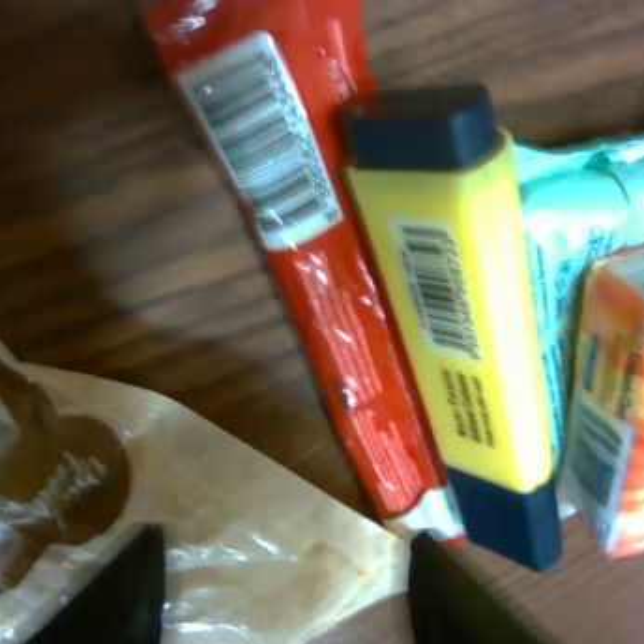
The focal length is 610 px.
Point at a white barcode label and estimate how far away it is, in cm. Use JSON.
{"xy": [242, 92], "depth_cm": 8.6}
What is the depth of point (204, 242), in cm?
11.0
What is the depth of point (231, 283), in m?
0.116
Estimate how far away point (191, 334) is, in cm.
11.8
